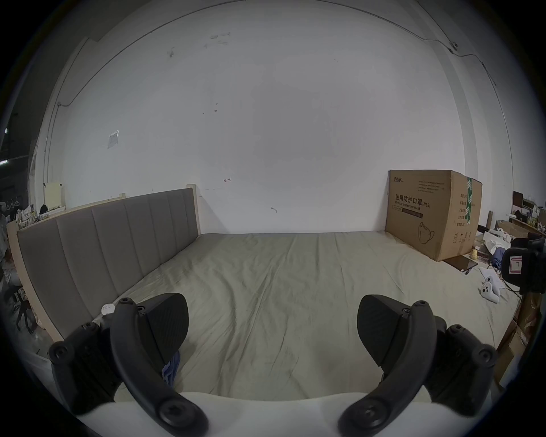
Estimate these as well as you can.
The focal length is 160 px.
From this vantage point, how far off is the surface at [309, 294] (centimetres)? Estimated at 48.9 centimetres.
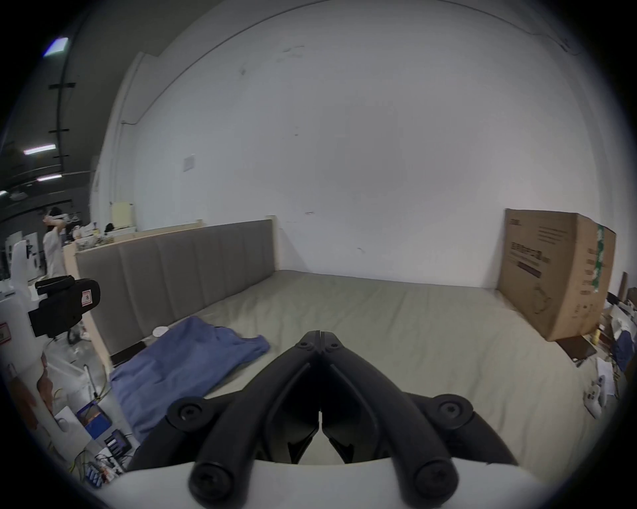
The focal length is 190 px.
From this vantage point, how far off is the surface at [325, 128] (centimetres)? Estimated at 102.0 centimetres.
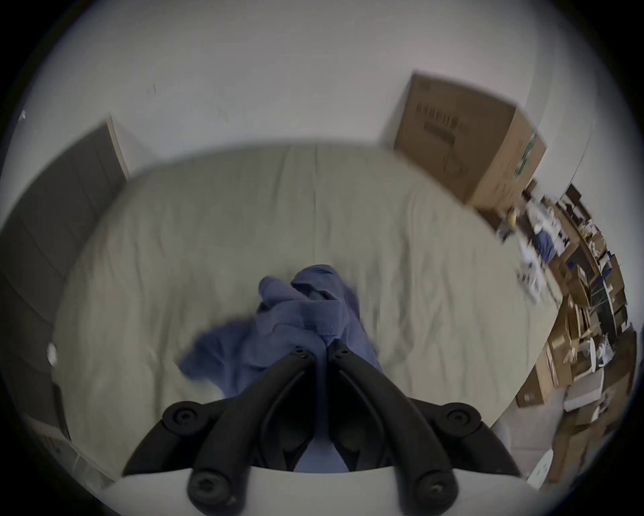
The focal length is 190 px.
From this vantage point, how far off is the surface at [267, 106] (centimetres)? Estimated at 65.0 centimetres.
